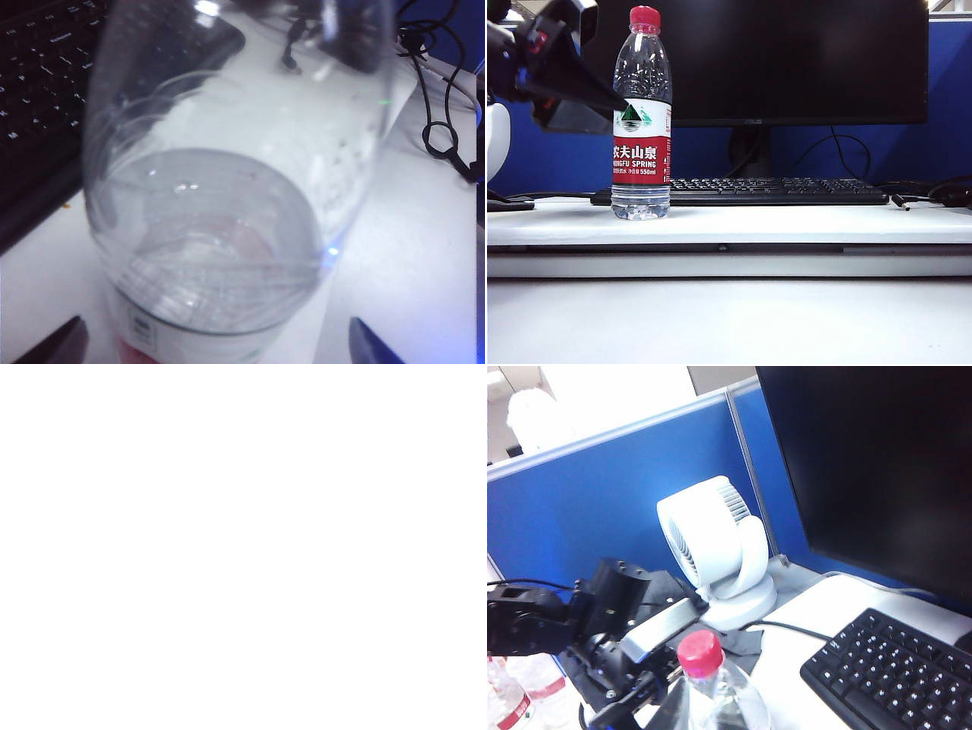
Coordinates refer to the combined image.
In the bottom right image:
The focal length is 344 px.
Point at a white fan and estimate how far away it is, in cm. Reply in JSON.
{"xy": [715, 556], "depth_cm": 63.6}
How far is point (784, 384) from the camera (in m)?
0.399
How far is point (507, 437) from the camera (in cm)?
392.3
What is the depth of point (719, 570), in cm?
66.1
